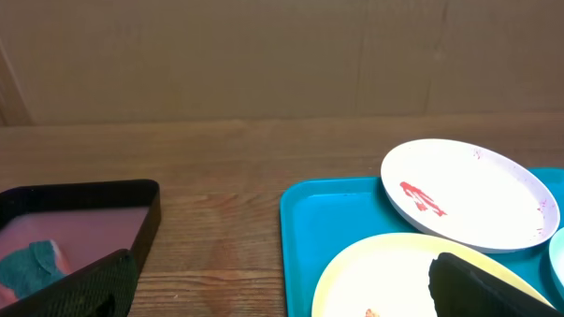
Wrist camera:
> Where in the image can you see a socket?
Not in frame.
> Find any tray. Give the pixel, then the depth in inches.
[306, 223], 13.7 inches
